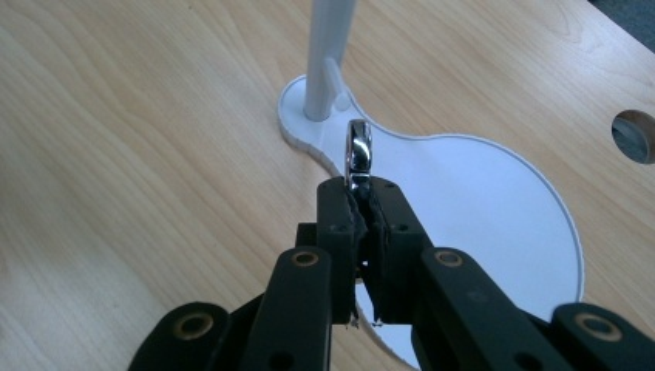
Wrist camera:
camera range to pixel (263, 237) (centimetres) = 23
pixel (598, 172) depth from viewpoint (centimetres) = 27
larger camera distance pixel (125, 30) or pixel (201, 248) = pixel (125, 30)
true distance pixel (201, 248) to pixel (263, 237) (centimetres) = 4
measured depth of pixel (93, 85) (centimetres) = 25
